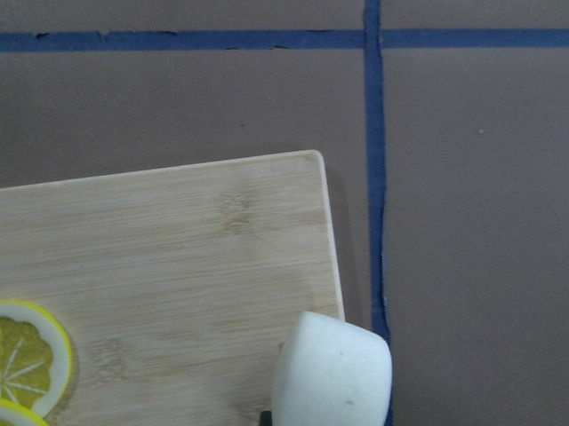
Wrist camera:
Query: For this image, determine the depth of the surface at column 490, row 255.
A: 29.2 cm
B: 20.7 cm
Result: B: 20.7 cm
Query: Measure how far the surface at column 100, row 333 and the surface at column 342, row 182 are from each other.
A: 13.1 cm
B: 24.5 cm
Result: A: 13.1 cm
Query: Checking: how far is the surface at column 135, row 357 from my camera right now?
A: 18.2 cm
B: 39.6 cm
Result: A: 18.2 cm
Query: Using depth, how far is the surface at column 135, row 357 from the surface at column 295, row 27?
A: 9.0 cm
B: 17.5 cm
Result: B: 17.5 cm
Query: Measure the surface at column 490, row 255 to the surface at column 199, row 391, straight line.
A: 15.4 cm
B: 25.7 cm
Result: A: 15.4 cm
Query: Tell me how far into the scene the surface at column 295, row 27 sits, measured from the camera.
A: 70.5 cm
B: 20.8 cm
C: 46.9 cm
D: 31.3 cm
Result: B: 20.8 cm
